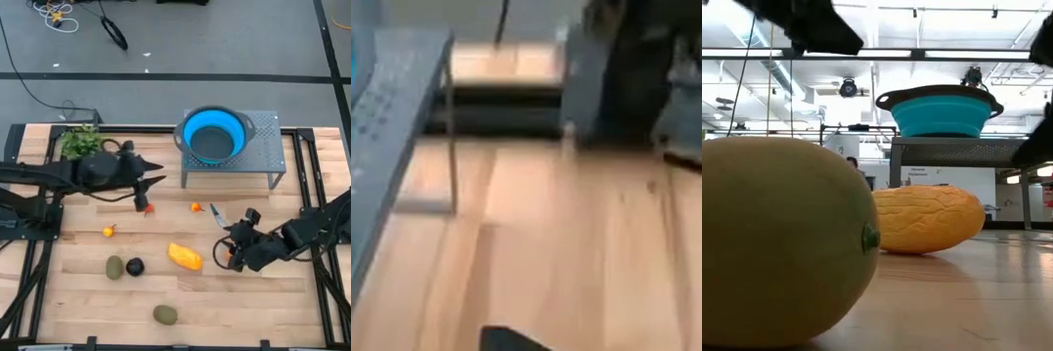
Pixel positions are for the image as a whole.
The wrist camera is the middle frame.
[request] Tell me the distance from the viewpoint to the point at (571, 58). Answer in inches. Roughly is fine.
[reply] 28 inches
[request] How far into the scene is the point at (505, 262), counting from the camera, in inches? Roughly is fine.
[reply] 20 inches
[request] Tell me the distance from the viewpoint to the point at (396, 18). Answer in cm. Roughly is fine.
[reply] 289 centimetres
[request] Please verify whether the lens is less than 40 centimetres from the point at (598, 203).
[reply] no
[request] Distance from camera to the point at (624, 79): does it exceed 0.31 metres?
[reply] yes
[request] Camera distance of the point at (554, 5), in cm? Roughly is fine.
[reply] 295 centimetres
